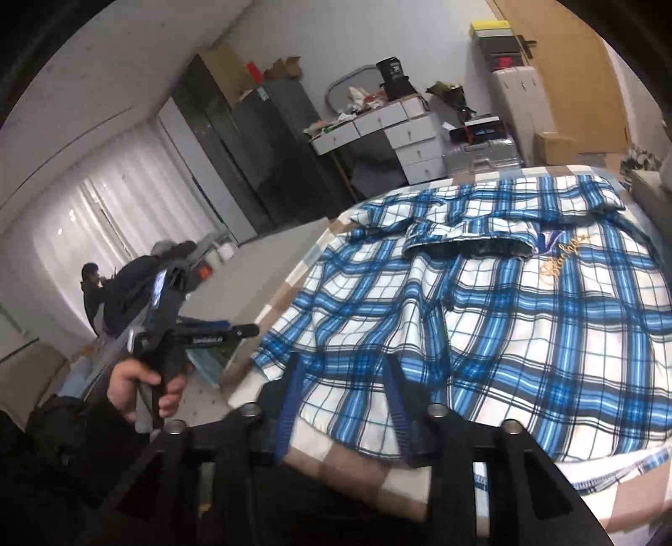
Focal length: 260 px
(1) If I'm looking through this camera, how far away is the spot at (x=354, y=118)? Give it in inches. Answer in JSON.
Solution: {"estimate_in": 57.2}
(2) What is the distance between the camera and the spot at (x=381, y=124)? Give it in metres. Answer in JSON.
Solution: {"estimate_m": 1.407}
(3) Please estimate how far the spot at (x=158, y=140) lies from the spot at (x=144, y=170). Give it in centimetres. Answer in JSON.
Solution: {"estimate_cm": 44.0}
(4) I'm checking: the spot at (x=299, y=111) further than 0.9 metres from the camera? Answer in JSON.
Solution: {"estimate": true}
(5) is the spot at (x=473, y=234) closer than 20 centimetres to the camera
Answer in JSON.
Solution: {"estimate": false}
